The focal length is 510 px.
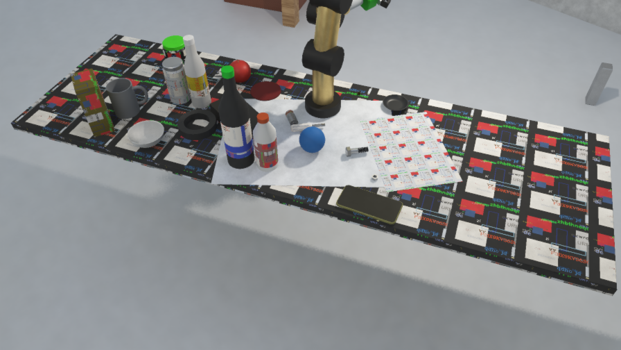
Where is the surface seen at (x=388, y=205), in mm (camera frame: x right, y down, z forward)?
(199, 77, 1294)

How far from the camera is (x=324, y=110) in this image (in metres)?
1.522

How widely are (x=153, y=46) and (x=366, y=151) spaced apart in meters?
0.923

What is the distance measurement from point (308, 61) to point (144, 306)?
1043 millimetres

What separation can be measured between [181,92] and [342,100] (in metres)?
0.501

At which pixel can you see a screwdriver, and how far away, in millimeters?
(303, 126), 1493 millimeters

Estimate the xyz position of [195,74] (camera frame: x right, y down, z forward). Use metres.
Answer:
(-0.341, -0.296, 1.498)

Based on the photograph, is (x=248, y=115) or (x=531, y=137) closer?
(x=248, y=115)

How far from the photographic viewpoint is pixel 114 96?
1495mm

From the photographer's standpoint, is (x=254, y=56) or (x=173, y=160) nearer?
(x=173, y=160)

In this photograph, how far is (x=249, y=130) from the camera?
1.337 m

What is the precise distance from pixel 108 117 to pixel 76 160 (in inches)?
38.25

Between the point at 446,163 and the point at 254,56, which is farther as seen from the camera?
the point at 254,56

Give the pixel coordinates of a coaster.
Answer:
[265, 91]

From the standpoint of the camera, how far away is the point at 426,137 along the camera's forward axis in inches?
58.35

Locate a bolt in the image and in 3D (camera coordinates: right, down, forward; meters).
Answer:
[355, 151], at (0.127, -0.067, 1.420)

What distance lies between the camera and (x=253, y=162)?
1.416m

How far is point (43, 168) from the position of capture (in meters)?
2.281

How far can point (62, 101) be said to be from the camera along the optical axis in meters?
1.623

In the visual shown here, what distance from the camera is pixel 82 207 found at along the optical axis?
2.117 m
